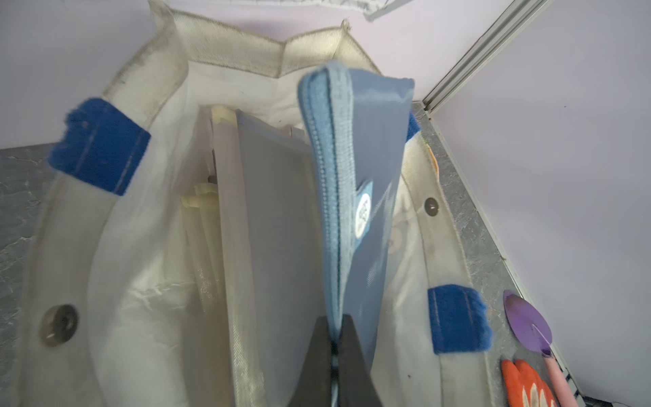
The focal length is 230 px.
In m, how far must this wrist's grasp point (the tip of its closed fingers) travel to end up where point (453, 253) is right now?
0.110

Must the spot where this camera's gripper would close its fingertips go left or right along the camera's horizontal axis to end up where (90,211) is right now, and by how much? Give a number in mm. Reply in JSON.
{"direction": "left", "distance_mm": 117}

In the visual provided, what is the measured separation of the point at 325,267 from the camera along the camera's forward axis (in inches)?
3.02

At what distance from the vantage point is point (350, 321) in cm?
8.9

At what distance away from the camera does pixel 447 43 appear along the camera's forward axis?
0.436 meters

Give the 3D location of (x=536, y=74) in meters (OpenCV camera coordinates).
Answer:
(0.381, -0.217, 0.418)

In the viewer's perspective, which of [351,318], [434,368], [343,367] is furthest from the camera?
[434,368]

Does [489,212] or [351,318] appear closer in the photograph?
[351,318]

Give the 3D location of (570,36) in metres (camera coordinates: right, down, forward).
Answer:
(0.396, -0.251, 0.373)

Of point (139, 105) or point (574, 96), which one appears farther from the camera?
point (574, 96)

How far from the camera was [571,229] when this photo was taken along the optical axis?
0.434 m

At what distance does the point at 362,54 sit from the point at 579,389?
0.771m

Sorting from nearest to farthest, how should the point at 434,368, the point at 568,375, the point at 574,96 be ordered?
the point at 434,368
the point at 574,96
the point at 568,375

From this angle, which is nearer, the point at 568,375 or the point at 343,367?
the point at 343,367

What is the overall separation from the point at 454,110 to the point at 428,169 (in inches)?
18.45

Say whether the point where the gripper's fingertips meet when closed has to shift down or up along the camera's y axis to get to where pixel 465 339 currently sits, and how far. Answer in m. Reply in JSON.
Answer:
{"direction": "down", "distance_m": 0.030}

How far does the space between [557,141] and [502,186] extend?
0.393ft

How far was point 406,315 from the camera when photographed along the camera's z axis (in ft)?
0.584

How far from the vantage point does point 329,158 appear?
0.071 meters

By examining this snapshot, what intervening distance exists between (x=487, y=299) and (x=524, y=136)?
31.1 centimetres

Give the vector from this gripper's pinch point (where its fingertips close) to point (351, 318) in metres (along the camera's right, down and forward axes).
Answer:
(0.009, -0.007, -0.005)

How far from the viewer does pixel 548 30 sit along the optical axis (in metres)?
0.390

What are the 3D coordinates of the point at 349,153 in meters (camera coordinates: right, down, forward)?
(0.007, -0.014, 0.072)

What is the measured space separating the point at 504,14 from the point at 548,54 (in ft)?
0.338

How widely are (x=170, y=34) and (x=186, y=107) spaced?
0.046 meters

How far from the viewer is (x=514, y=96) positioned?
45.1 cm

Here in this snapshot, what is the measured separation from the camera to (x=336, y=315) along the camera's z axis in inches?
3.19
